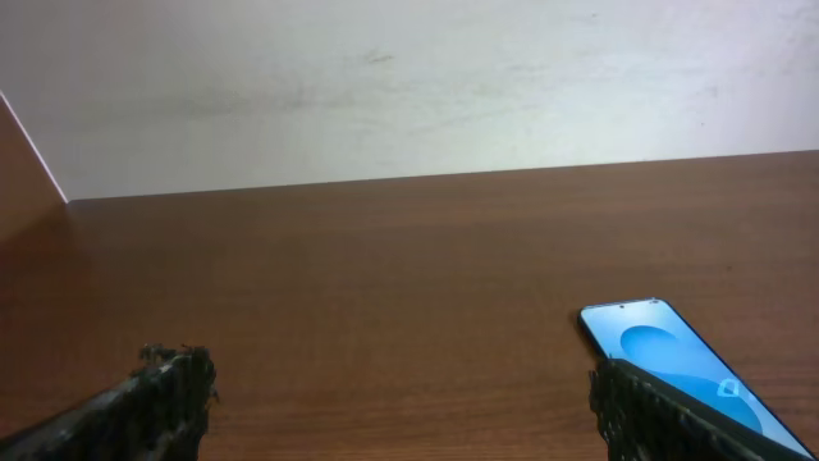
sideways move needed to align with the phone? Right 6.9 inches.
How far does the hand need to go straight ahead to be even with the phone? 7.0 inches.
